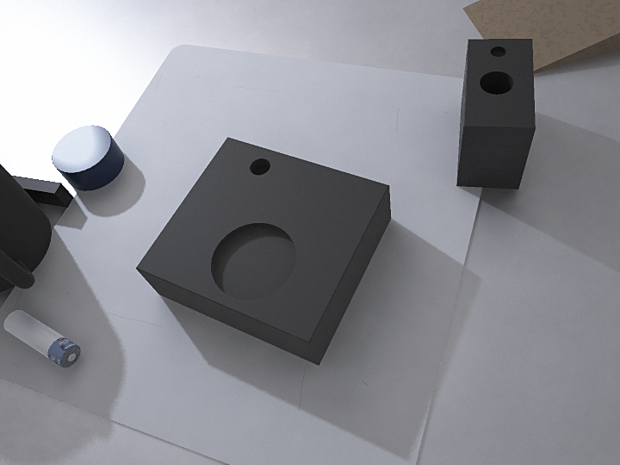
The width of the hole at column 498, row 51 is 1 cm.
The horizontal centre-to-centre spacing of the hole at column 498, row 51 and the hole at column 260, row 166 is 16 cm.
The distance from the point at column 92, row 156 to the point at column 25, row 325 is 12 cm.
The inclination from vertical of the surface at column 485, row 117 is 90°.
